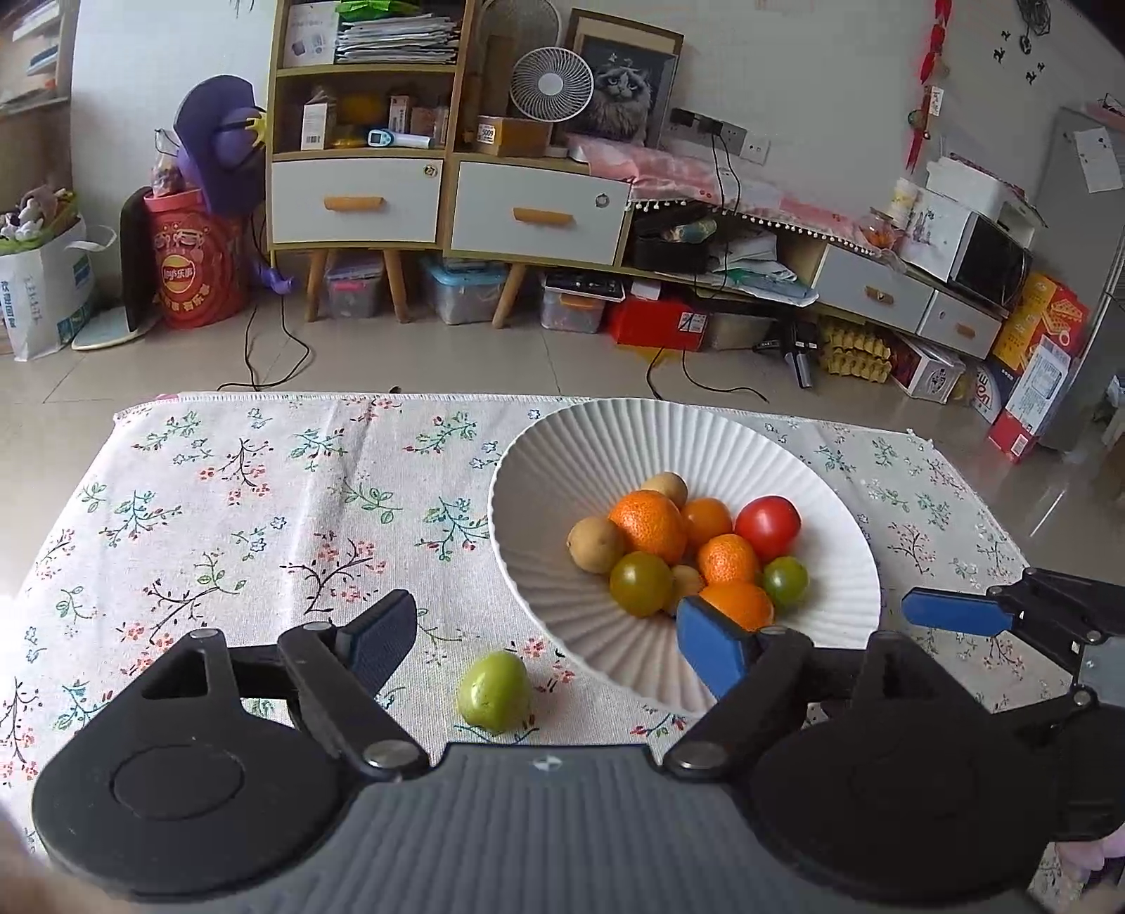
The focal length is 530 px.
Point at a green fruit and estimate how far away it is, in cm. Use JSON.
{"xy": [493, 693], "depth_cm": 18.8}
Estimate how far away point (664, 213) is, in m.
1.006
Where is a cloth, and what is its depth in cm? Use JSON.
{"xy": [252, 515], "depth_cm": 25.7}
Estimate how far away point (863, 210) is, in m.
1.237
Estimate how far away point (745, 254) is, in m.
1.121
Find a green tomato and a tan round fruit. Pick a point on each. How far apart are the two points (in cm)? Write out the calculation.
Green tomato: at (782, 578), depth ≈ 23.1 cm
Tan round fruit: at (595, 544), depth ≈ 22.9 cm
Offset in the image plane ≈ 9.4 cm
Depth offset = 23.1 - 22.9 = 0.2 cm
Distance = √(offset in the image plane² + depth offset²) = √(9.4² + 0.2²) = 9.4 cm
